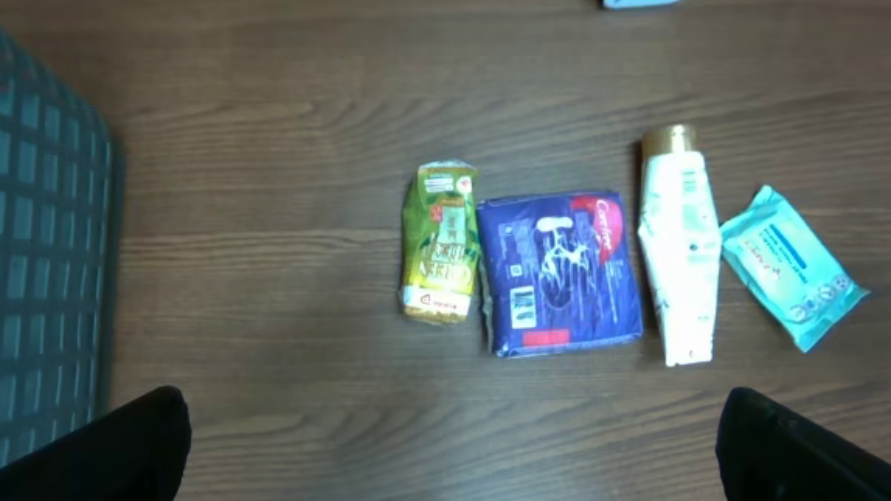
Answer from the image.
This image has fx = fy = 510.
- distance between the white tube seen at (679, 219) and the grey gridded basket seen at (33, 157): 48.5 centimetres
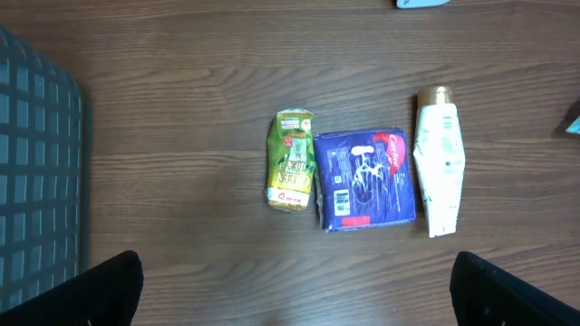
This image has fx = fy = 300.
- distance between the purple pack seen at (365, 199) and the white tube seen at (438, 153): 13.2 centimetres
